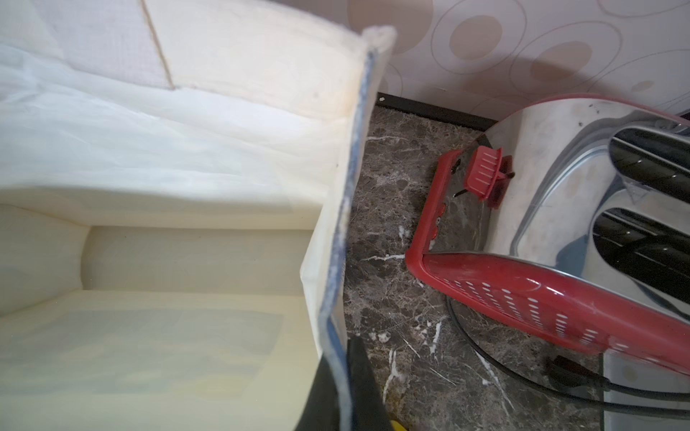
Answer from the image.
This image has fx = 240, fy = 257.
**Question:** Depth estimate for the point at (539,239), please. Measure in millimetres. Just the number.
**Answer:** 171

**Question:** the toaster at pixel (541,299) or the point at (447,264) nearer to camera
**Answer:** toaster at pixel (541,299)

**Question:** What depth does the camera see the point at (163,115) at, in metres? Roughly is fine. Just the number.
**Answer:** 0.13

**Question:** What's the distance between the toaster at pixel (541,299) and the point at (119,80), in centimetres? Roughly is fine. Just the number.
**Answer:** 28

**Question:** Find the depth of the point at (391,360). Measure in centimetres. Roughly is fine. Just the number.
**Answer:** 32

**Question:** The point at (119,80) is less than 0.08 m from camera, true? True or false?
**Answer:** false

